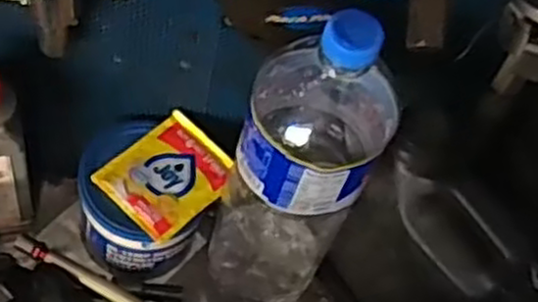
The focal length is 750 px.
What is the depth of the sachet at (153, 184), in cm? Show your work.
Edges: (125, 215), (214, 141)
Physical span: about 9.1 cm
Span in pixels = sqrt((214 - 125)^2 + (215 - 141)^2) = 116 px
Depth = focal length * physical span / span in pixels = 750 * 9.1 / 116 = 58.8 cm
